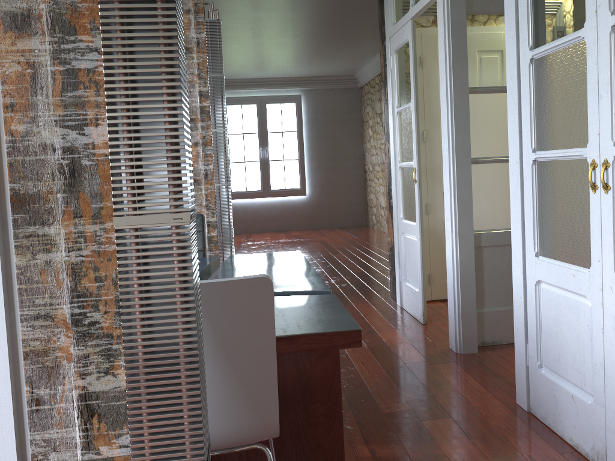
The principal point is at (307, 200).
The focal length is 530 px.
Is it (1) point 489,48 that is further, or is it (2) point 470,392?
(1) point 489,48

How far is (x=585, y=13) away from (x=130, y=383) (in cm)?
191

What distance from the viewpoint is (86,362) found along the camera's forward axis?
2.71ft

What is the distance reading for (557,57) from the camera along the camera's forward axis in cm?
210

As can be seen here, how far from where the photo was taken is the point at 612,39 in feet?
5.81

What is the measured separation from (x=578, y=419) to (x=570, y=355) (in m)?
0.24

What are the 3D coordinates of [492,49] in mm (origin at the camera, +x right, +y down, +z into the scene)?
(1135, -930, 3268)

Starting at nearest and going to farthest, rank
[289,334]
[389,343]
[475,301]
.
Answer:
[289,334]
[475,301]
[389,343]

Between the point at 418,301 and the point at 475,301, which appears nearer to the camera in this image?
the point at 475,301

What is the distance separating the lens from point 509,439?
2202 millimetres

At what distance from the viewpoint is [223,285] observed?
1.19 metres

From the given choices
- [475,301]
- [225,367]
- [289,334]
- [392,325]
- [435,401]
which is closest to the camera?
[225,367]

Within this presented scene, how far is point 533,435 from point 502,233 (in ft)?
4.50

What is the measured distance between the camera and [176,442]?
2.71 ft

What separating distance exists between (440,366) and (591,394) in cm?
111

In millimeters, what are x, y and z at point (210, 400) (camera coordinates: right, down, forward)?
(-231, 475, 1266)

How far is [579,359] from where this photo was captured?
81.1 inches

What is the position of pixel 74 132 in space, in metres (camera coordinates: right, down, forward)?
(-0.35, -0.10, 0.81)

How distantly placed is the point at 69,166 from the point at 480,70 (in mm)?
2935

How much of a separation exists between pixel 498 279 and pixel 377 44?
5.39 meters

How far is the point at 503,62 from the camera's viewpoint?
328 cm

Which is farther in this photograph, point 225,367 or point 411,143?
point 411,143

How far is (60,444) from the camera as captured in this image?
83 cm
